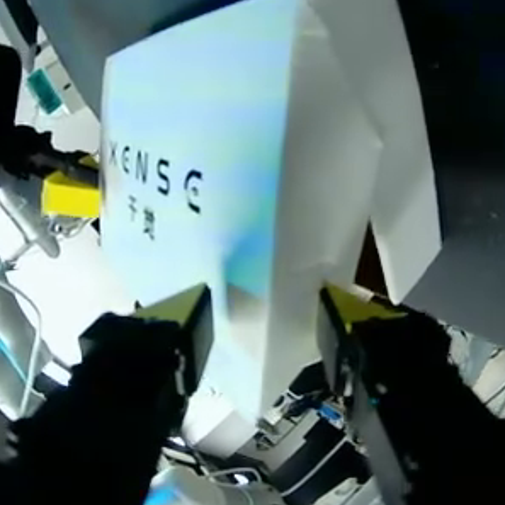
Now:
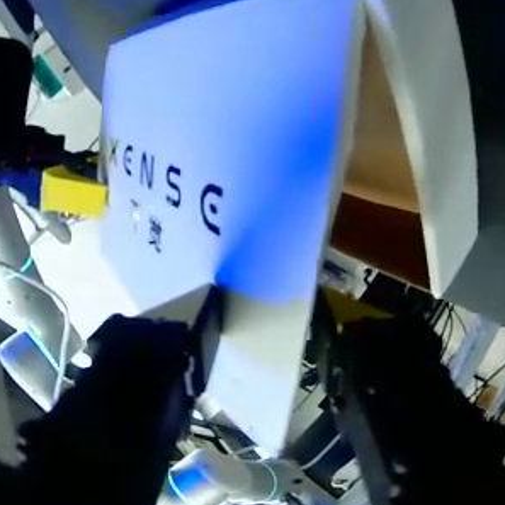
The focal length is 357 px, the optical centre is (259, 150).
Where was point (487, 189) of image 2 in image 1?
[449, 196]
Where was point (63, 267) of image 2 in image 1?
[51, 283]
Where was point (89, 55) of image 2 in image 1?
[89, 69]
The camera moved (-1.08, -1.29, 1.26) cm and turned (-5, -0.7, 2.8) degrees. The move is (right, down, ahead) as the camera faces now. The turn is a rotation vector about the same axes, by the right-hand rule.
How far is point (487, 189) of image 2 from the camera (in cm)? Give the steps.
Match in image 1: (449, 196)
Lens distortion: too large to triangulate
Estimated depth ≈ 13.1 cm
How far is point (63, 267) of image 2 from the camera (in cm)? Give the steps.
Match in image 1: (51, 283)
Lens distortion: too large to triangulate
Estimated depth ≈ 280.2 cm
